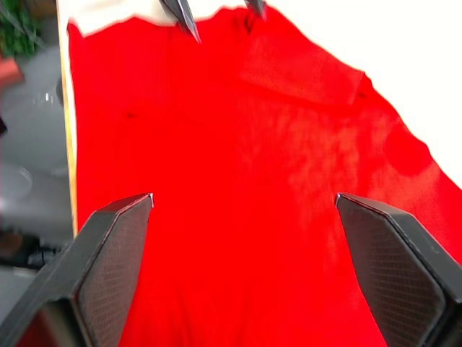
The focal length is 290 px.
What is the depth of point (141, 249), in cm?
9.2
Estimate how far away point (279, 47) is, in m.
0.308
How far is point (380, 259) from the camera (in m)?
0.074
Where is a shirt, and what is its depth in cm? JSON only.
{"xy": [253, 165], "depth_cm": 23.5}
